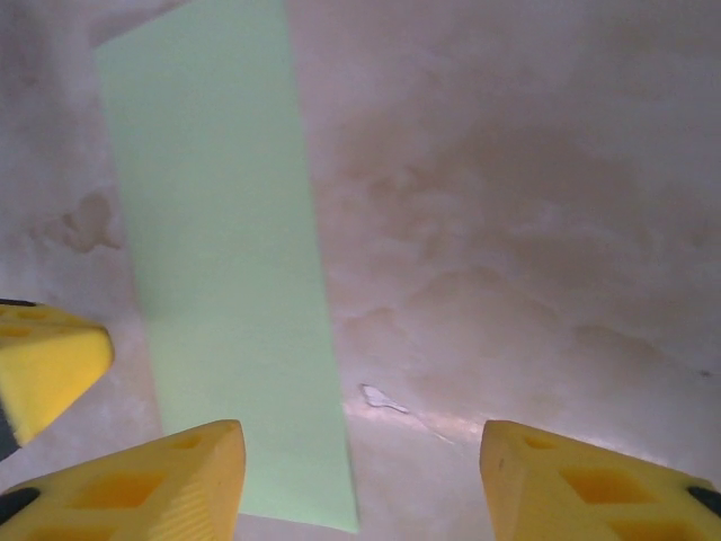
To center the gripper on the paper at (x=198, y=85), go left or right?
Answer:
left
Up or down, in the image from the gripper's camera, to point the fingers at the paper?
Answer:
up
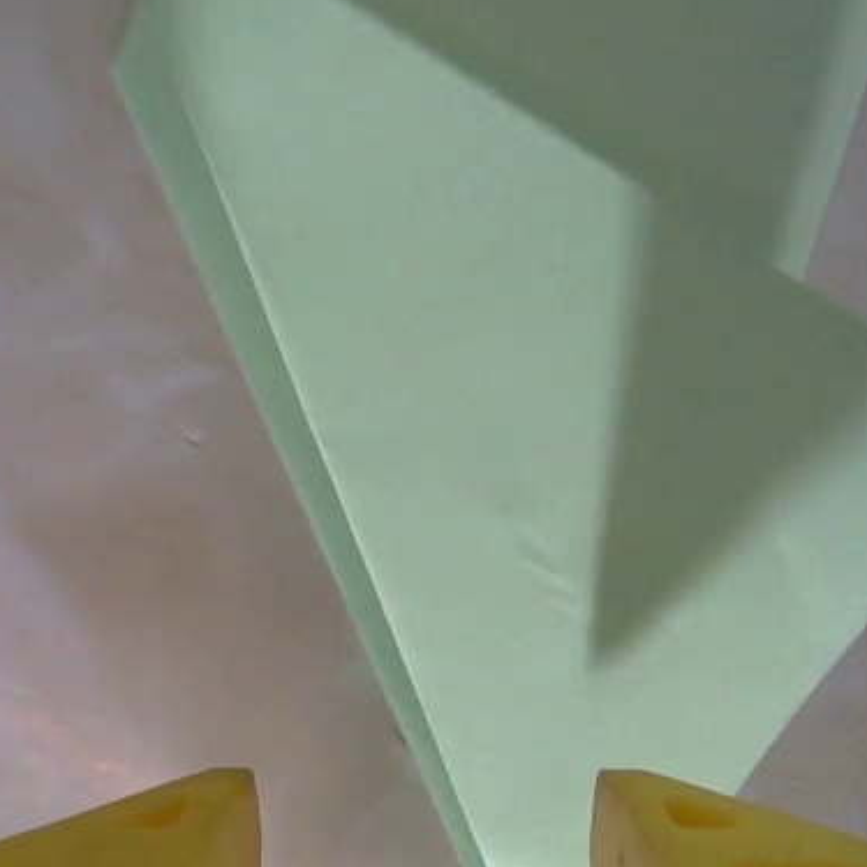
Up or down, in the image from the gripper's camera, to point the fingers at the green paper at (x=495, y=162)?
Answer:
up
